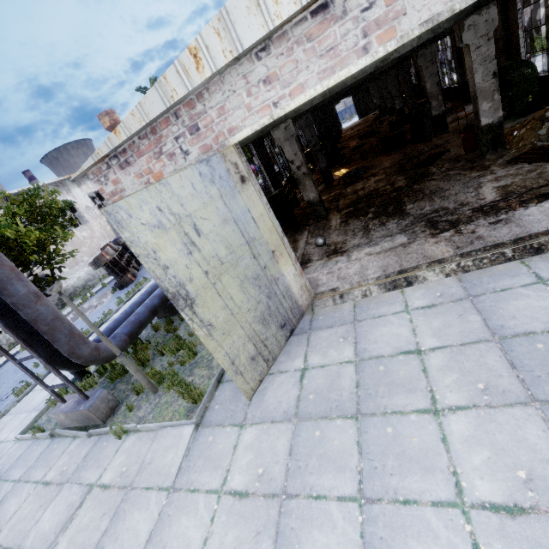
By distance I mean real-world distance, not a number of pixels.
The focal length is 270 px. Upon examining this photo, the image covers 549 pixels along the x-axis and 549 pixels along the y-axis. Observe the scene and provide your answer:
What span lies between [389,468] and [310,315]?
354cm

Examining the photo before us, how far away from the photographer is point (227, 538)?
3.39 metres

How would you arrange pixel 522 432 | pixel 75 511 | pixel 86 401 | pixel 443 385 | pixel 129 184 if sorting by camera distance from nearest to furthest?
1. pixel 522 432
2. pixel 443 385
3. pixel 75 511
4. pixel 129 184
5. pixel 86 401

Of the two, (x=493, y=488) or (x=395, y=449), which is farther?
(x=395, y=449)

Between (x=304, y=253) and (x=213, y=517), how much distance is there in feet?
23.7

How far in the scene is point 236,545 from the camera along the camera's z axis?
328 centimetres

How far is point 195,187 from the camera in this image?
4.46m

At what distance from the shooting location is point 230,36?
164 inches

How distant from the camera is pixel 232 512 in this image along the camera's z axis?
361cm

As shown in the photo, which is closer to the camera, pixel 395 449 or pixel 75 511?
pixel 395 449

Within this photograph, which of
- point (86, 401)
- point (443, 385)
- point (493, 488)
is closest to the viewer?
point (493, 488)

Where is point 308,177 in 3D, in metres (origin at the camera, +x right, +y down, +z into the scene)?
(1.30, -3.73, 10.51)

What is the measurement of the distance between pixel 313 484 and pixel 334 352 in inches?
83.9

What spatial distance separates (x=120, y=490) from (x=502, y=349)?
6.47 m

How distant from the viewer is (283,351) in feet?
19.1

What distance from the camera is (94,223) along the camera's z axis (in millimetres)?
29016

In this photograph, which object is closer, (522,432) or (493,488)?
(493,488)

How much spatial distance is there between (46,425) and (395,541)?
9516mm

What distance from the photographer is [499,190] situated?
22.9 ft

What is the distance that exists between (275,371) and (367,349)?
182 cm

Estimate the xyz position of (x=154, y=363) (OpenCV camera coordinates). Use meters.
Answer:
(-3.50, 2.60, 8.04)

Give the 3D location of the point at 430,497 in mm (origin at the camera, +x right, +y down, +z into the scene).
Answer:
(1612, 2305, 2842)

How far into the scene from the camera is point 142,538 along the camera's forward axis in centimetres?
388
